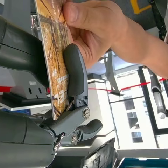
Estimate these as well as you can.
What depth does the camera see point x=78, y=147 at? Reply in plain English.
About 5.55 meters from the camera.

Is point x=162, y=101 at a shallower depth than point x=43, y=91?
No.

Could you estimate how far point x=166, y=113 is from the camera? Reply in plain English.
1.76 meters from the camera.

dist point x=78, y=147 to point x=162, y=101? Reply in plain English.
Best guess: 4.48 meters.

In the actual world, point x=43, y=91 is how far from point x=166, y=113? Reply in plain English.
Close to 1.39 meters.

